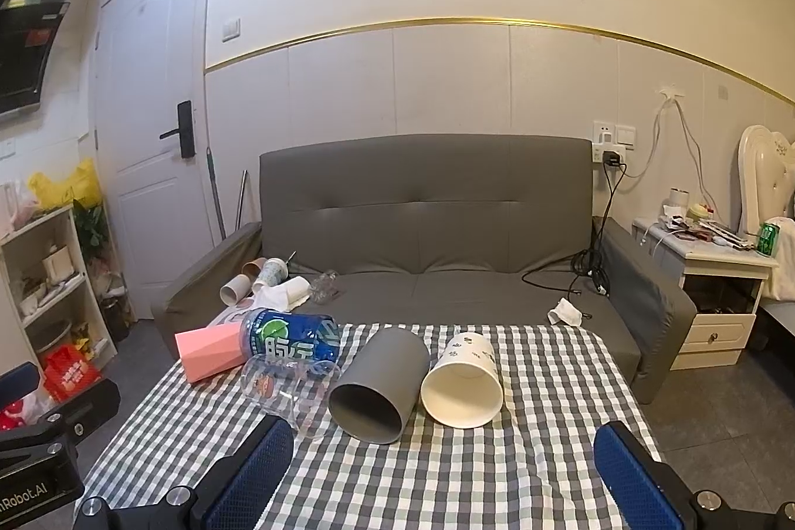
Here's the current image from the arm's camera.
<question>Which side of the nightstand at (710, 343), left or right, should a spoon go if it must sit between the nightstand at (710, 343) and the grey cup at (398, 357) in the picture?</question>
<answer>left</answer>
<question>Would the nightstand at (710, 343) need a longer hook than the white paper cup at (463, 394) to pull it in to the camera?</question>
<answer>yes</answer>
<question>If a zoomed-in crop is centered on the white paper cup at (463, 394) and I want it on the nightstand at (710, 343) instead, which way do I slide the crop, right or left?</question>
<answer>right</answer>
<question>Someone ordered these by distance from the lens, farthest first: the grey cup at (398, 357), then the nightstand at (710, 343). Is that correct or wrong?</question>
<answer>wrong</answer>
